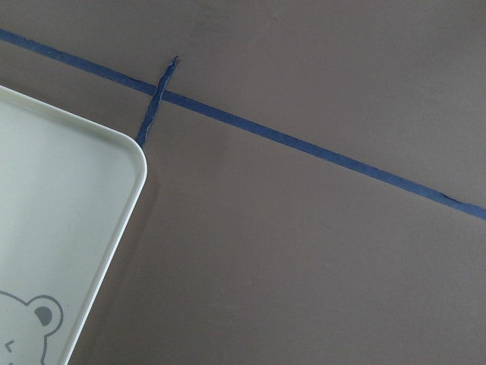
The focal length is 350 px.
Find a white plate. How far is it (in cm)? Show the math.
Position in the image: (73, 172)
Edges: (73, 115), (73, 347)
Apparent size = 347 - 115 = 232 px
Real size: about 20.3 cm
Depth = focal length * real size / apparent size = 350 * 20.3 / 232 = 30.6 cm
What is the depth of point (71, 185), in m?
0.32
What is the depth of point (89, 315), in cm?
31.1
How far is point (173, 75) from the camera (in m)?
0.34
